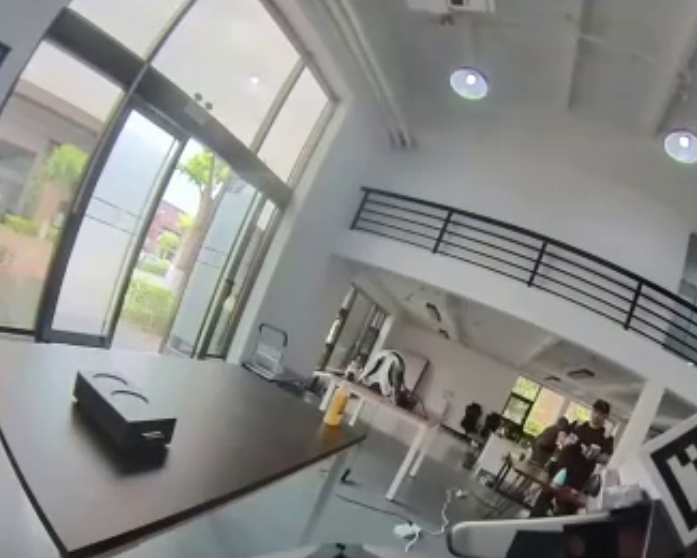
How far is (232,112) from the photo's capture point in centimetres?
361.7

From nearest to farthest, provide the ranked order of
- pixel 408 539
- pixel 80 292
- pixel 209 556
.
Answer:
1. pixel 209 556
2. pixel 408 539
3. pixel 80 292

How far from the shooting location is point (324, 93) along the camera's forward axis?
15.883ft

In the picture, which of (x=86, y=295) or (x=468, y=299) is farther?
(x=468, y=299)

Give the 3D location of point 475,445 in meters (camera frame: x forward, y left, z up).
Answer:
(6.828, -3.147, -3.832)

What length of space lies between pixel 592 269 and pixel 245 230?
4628 mm

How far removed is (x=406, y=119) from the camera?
5.859 metres

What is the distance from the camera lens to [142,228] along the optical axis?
9.977ft

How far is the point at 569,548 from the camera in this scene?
0.417 feet

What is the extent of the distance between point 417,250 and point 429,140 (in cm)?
213.0

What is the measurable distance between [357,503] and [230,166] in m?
3.757

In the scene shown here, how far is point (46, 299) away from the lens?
2.253 metres

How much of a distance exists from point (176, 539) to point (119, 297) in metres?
2.637

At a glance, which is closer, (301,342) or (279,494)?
(279,494)

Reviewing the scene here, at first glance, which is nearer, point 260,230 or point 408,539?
point 408,539

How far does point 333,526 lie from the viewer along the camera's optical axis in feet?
5.156

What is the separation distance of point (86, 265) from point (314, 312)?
3.504m

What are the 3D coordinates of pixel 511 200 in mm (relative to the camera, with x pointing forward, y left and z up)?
(4934, -2471, 1297)

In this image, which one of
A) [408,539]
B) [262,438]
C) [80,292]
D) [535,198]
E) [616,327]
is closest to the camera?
[262,438]

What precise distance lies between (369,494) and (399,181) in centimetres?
488.9

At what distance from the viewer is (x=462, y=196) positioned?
5218 mm

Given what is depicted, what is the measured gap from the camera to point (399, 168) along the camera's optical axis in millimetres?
5777

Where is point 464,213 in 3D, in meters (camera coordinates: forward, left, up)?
(5.060, -1.758, 1.052)
